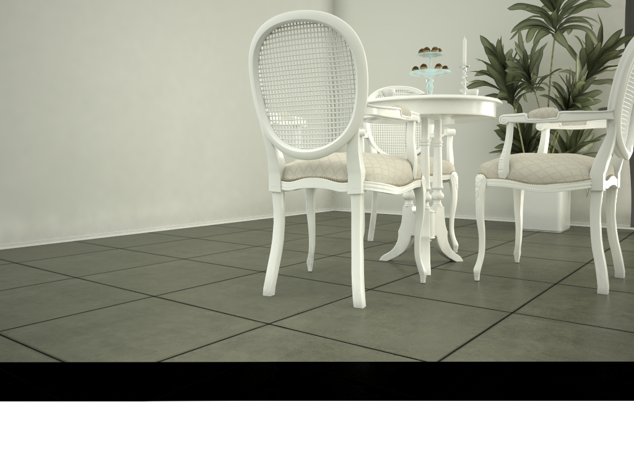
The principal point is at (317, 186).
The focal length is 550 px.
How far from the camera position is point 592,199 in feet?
7.28

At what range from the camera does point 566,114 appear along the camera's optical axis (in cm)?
218

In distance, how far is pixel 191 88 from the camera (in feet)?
14.8

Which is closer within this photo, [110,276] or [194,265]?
[110,276]

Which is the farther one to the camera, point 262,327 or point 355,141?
point 355,141

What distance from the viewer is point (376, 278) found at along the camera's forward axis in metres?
2.50

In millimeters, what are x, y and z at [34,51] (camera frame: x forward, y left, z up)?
(3494, 1807, 863)

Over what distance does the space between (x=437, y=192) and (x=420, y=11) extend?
315cm

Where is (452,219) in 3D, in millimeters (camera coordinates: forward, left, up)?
(3192, -794, -195)

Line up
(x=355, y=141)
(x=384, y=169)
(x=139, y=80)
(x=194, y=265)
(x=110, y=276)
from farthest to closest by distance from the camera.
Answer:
(x=139, y=80), (x=194, y=265), (x=110, y=276), (x=384, y=169), (x=355, y=141)

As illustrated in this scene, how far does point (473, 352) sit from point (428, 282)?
0.88 metres

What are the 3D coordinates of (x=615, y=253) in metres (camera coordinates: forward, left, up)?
(2.49, -1.36, -0.31)

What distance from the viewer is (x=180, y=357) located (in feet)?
4.85

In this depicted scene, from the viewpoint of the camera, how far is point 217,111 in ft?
15.5

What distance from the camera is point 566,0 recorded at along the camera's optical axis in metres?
4.58

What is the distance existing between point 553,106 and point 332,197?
2481 millimetres

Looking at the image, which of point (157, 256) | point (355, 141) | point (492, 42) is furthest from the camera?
point (492, 42)

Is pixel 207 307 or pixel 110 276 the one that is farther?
pixel 110 276

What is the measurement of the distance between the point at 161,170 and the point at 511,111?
3070 millimetres

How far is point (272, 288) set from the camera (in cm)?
216

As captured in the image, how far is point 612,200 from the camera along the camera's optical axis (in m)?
2.48

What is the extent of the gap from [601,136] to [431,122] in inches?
80.2

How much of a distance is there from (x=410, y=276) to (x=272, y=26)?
1294 millimetres
